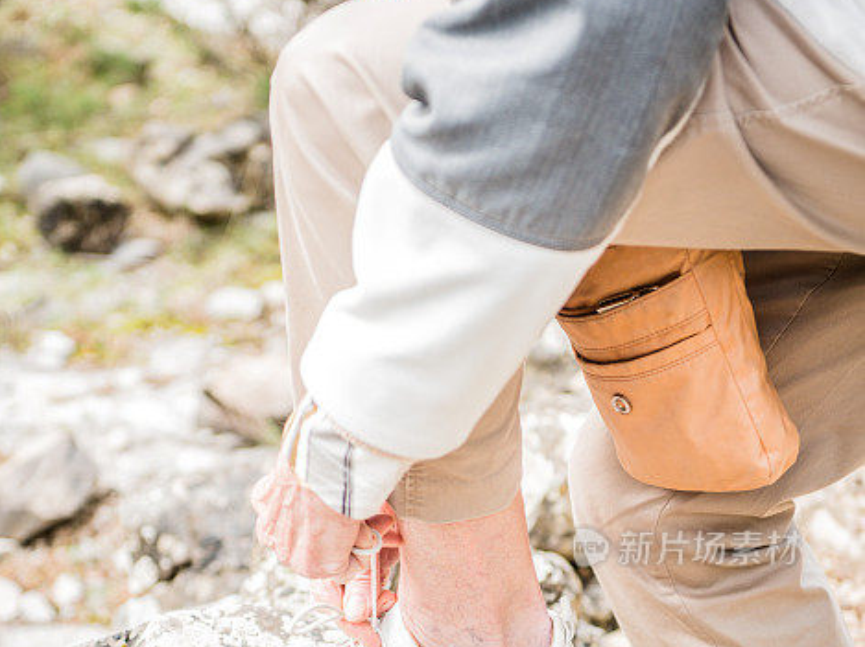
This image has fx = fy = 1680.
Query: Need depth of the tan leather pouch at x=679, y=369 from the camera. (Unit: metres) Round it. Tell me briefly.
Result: The distance between the lens and the tan leather pouch at x=679, y=369 is 1.09 metres.
